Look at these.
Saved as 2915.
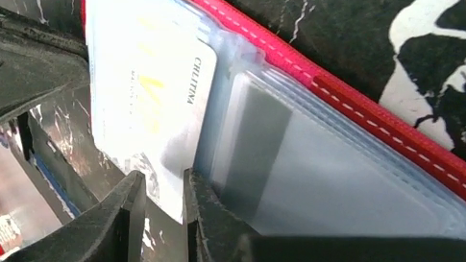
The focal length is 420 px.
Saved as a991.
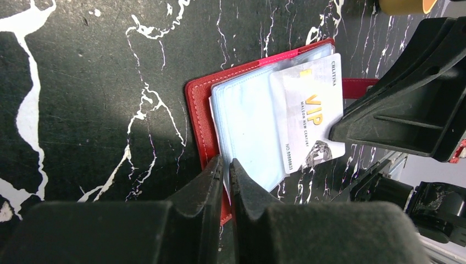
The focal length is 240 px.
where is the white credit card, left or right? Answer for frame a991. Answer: right
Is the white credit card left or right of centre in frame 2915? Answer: left
